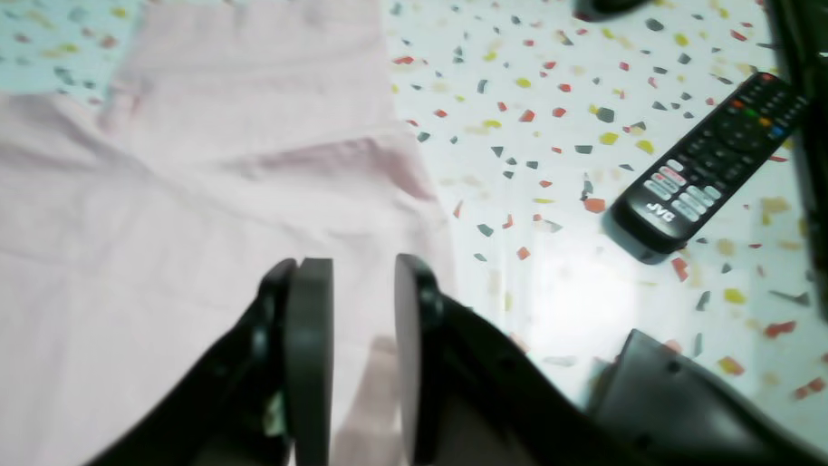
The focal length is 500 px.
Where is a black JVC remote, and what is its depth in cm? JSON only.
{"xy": [701, 169], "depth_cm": 29.8}
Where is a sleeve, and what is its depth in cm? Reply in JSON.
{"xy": [256, 69], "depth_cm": 34.3}
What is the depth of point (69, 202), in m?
0.296
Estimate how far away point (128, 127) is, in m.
0.319
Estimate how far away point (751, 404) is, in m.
0.264
